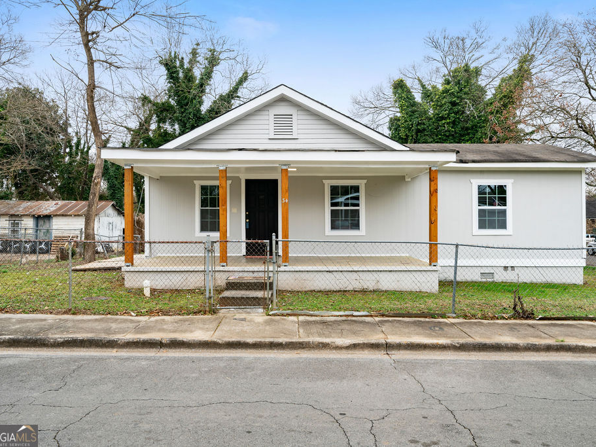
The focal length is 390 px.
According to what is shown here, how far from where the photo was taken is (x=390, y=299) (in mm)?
8552

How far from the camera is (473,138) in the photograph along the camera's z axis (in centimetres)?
2518

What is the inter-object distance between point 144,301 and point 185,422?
5319 millimetres

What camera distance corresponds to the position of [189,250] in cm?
1195

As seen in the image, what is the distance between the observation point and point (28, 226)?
997 inches

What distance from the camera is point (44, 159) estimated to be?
102ft

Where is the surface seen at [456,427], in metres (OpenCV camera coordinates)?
(1.40, 1.80, 3.42)

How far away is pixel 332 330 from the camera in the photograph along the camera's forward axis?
6135 mm

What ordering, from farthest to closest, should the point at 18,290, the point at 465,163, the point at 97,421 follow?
the point at 465,163
the point at 18,290
the point at 97,421

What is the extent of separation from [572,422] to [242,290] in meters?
6.06

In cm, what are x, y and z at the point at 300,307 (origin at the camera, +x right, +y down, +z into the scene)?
(6, 164, 768)

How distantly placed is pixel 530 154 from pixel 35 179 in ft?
113

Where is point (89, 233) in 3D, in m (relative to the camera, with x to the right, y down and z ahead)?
(-9.53, 0.48, 18.08)

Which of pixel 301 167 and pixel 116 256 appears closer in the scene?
pixel 301 167

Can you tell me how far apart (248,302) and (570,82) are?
17982mm

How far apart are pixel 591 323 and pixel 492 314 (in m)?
1.55

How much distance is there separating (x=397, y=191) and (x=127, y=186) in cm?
770

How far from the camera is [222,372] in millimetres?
4767

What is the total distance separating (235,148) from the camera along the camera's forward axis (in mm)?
10005

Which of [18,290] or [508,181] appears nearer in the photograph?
[18,290]

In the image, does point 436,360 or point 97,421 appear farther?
point 436,360

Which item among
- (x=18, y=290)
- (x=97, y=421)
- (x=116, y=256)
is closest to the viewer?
(x=97, y=421)

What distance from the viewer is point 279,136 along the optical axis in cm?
1116
